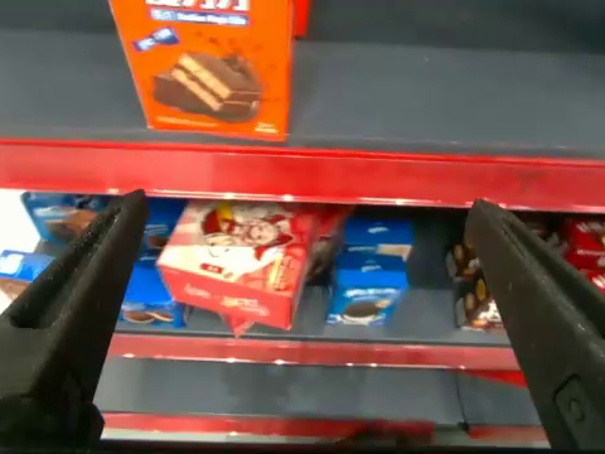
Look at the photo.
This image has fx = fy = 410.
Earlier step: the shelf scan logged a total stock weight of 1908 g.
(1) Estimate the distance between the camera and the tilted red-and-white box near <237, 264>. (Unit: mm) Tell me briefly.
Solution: 439 mm.
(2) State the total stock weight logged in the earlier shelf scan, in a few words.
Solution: 1908 g
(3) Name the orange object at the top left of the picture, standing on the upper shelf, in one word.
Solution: Box
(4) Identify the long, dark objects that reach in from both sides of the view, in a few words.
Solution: The gripper's two fingers
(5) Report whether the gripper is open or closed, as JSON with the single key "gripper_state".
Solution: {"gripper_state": "open"}
